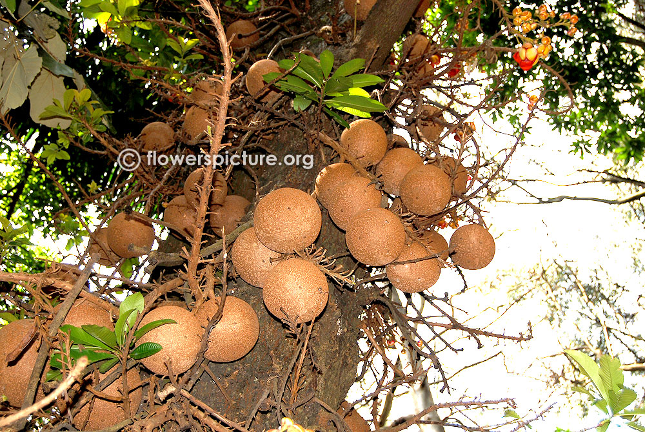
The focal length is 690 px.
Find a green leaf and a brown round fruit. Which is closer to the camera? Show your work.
Green leaf: at (356, 103), depth ≈ 198.7 cm
Brown round fruit: at (172, 339), depth ≈ 162.2 cm
Comparison: 162.2 < 198.7
Answer: brown round fruit
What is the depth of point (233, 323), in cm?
172.3
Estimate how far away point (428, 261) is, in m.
2.020
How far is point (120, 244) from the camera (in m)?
2.235
